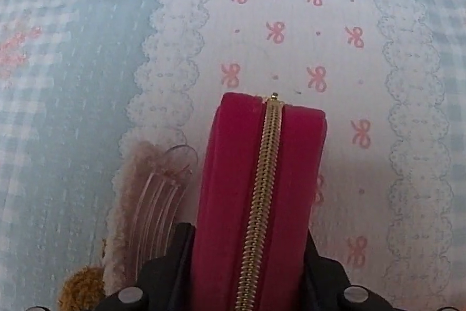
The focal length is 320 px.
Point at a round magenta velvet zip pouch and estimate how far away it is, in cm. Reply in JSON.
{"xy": [255, 213], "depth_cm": 8.8}
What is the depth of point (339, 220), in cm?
14.1
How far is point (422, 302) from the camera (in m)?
0.12
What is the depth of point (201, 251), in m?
0.09
